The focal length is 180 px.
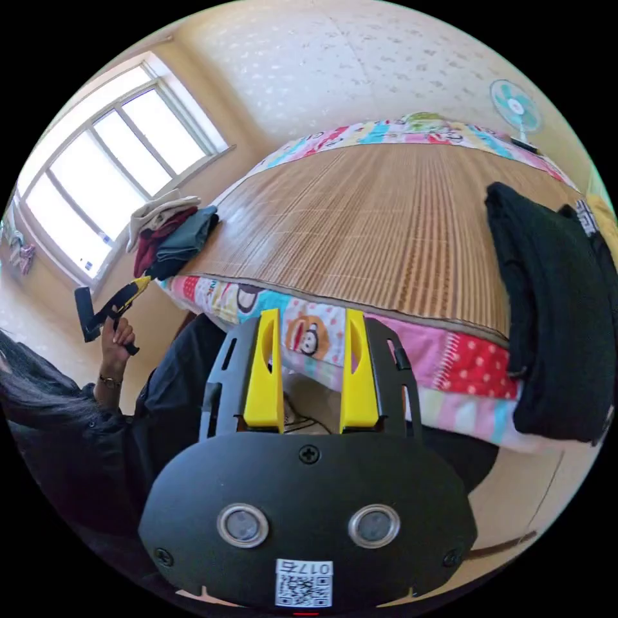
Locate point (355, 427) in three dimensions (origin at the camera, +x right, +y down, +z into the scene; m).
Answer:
(0.017, 0.042, 0.060)

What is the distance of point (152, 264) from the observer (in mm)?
505

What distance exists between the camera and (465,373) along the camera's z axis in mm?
134

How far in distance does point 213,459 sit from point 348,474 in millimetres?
41

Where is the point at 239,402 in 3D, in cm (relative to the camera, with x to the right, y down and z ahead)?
(-2.9, 3.4, 6.5)

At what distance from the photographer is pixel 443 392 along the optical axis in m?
0.144

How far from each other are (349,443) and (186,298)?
576 millimetres

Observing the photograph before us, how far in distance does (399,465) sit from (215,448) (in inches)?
2.26

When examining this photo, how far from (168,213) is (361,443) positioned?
0.777 m

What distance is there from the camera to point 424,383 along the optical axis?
0.515ft

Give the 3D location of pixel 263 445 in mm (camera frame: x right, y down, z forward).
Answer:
(-14, 39, 46)

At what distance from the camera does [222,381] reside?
0.237 ft

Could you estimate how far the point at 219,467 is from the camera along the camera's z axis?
0.039m

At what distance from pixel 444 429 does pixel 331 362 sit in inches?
5.94

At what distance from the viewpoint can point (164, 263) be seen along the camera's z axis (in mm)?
515

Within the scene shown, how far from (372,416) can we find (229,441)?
0.170 ft

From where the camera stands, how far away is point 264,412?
0.063m

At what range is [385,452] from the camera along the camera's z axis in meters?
0.044
